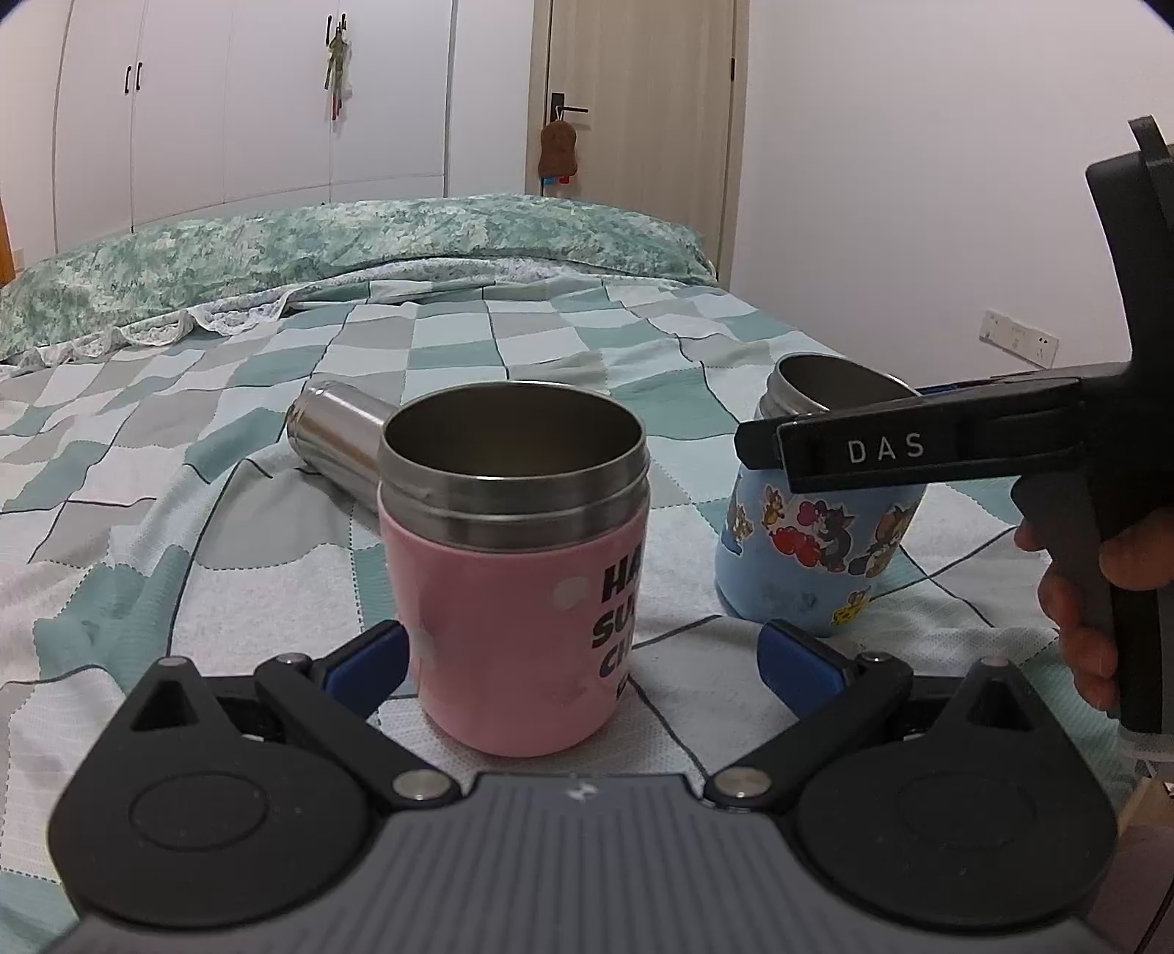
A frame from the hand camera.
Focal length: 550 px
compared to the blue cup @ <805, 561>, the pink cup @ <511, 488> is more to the left in this shot.
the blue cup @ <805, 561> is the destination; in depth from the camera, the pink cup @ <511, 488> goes farther
